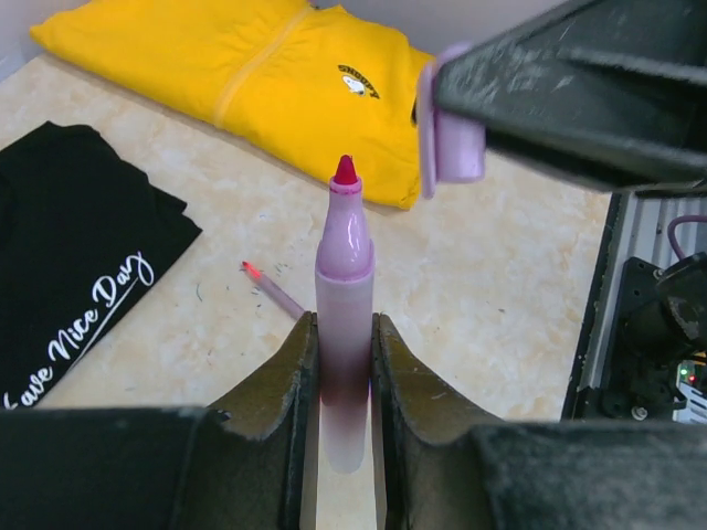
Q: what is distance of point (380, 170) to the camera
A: In this image, the depth of point (380, 170) is roughly 53.7 centimetres.
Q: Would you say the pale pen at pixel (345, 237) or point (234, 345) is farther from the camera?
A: Of the pale pen at pixel (345, 237) and point (234, 345), the more distant from the viewpoint is point (234, 345).
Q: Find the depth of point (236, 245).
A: The camera sees point (236, 245) at a depth of 48.6 centimetres.
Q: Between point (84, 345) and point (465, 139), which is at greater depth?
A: Of the pair point (84, 345) and point (465, 139), the one farther out is point (84, 345).
